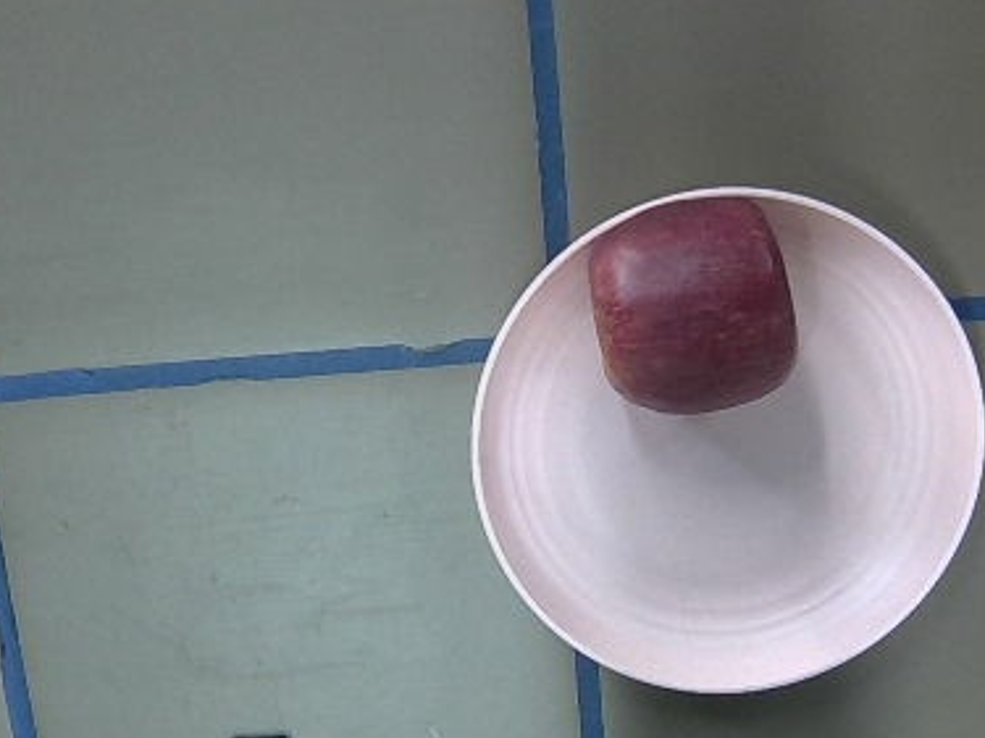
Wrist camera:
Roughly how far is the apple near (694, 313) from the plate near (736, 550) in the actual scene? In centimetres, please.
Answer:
About 13.0 cm.
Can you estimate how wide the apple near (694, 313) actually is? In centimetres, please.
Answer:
About 6.4 cm.
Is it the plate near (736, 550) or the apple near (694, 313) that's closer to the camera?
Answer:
The apple.
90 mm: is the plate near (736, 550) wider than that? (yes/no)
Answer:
Yes.
